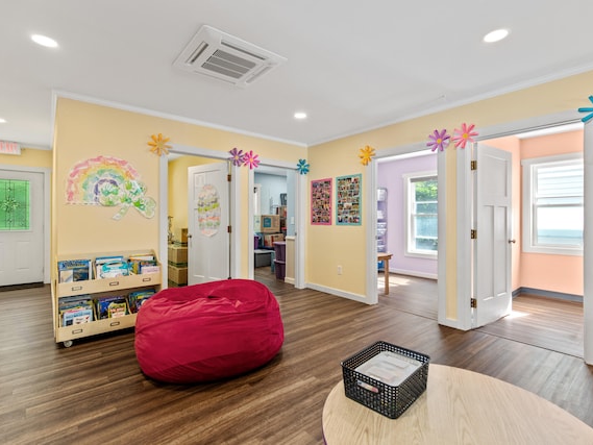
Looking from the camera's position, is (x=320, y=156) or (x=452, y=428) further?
(x=320, y=156)

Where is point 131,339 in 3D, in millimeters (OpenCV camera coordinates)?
(-1700, 1205, 3180)

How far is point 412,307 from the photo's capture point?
435 centimetres

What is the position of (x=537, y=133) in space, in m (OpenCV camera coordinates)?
(3.67, -1.35, 4.70)

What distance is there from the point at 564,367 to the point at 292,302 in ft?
9.84

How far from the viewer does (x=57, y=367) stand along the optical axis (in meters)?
2.57

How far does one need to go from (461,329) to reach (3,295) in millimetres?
6593

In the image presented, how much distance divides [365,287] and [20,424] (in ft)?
12.5

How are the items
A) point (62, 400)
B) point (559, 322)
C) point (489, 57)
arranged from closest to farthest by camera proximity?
point (62, 400)
point (489, 57)
point (559, 322)

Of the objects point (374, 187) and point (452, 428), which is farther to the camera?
point (374, 187)

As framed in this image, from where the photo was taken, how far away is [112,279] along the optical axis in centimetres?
316

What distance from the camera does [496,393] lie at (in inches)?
49.0

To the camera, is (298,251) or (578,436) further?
(298,251)

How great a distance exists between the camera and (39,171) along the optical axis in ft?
18.5

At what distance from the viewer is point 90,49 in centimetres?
241

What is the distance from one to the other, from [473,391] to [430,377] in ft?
0.57

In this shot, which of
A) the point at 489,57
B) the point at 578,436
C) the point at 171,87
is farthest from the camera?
the point at 171,87

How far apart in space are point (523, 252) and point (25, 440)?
6258mm

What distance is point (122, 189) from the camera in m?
3.56

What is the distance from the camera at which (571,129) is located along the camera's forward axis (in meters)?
4.43

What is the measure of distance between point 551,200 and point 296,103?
4.30 meters

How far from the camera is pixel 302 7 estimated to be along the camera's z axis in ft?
6.31

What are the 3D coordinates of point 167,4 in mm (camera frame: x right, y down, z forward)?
(-797, -1346, 1901)
